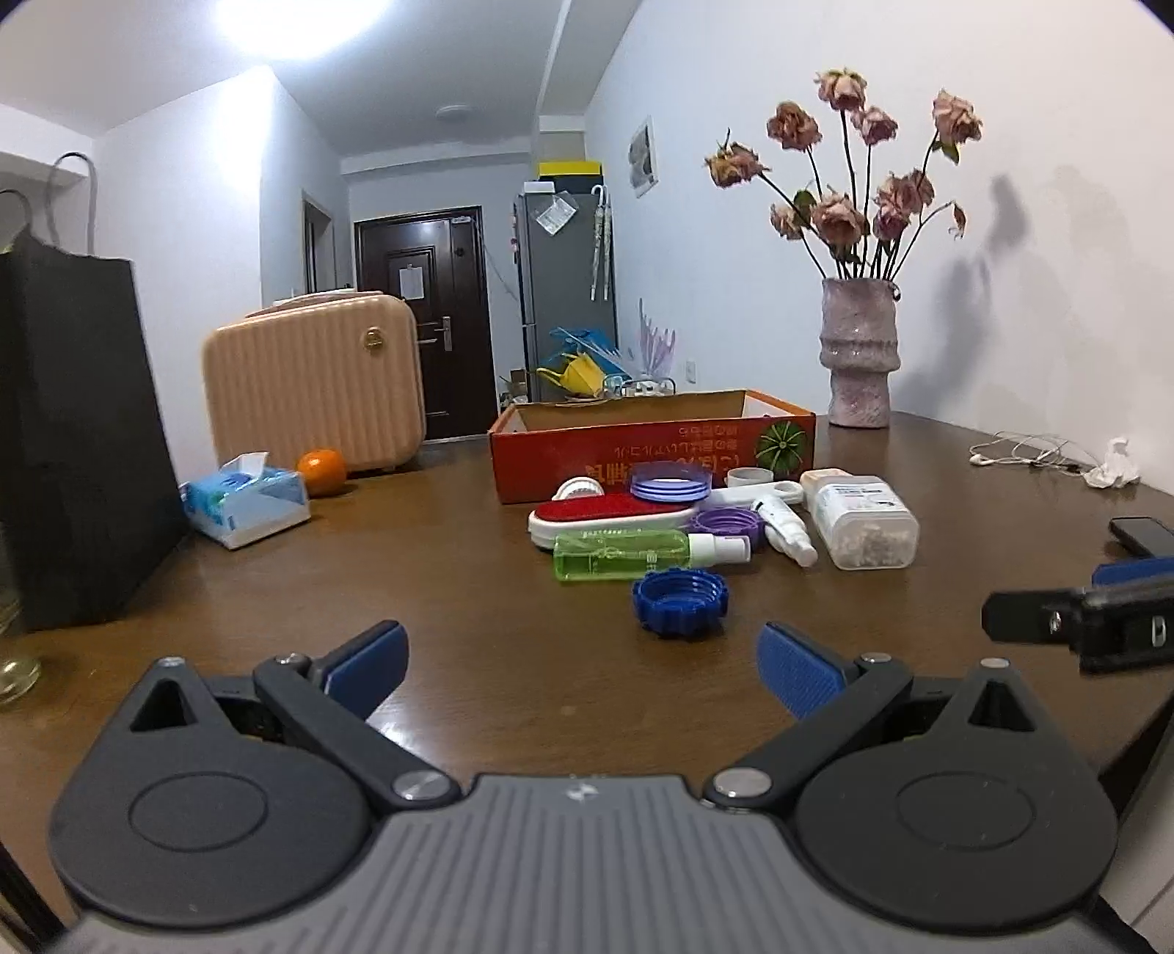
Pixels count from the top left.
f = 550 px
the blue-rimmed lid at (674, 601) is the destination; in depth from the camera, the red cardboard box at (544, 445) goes closer
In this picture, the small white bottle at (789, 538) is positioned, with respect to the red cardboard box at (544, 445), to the right.
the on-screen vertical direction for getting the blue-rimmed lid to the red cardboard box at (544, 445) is up
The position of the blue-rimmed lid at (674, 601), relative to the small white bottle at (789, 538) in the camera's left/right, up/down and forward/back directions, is 9.0 cm to the left, 2.7 cm down and 6.4 cm back.
